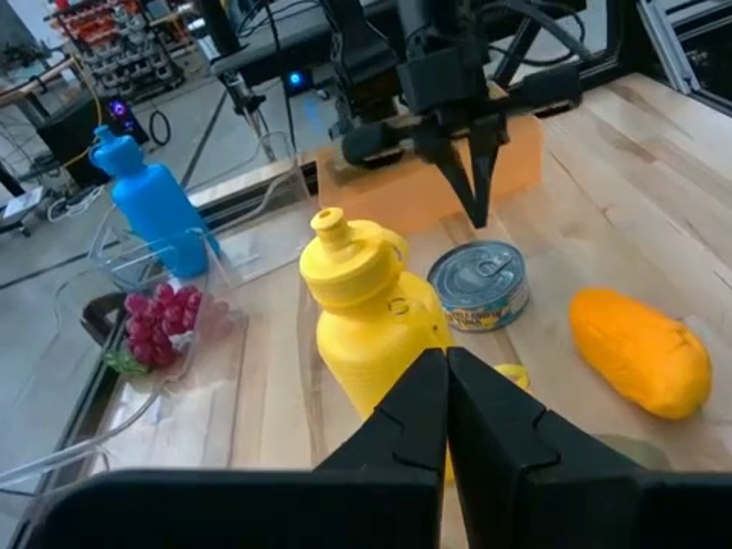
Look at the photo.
camera range to pixel [75, 174]	4.2 m
camera range to pixel [8, 113]	4.3 m
camera range to pixel [357, 398]	0.3 m
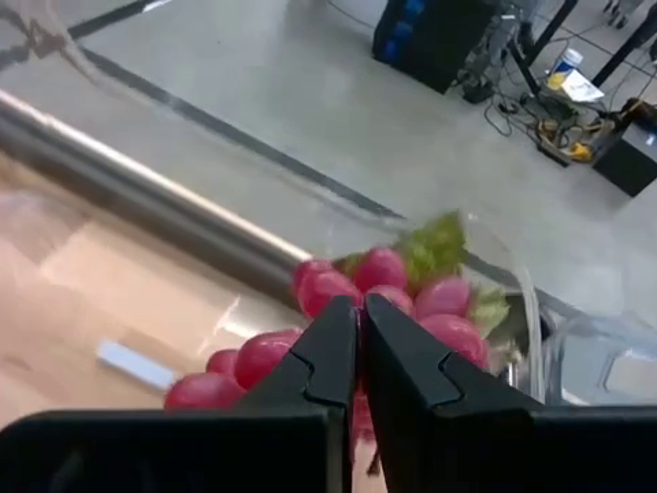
camera range to pixel [370, 358]	0.1 m
camera range to pixel [266, 39]	2.2 m
camera range to pixel [197, 332]	0.2 m
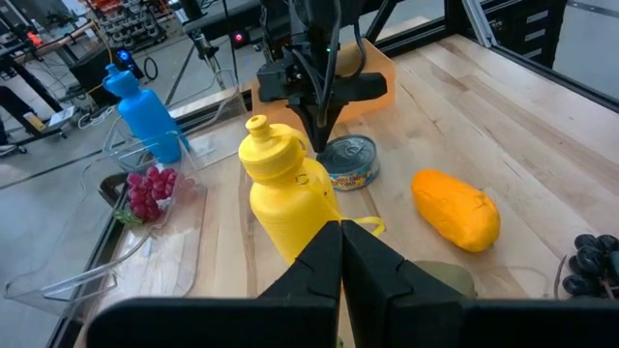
camera range to pixel [79, 102]	3.9 m
camera range to pixel [46, 194]	2.8 m
camera range to pixel [182, 50]	4.9 m
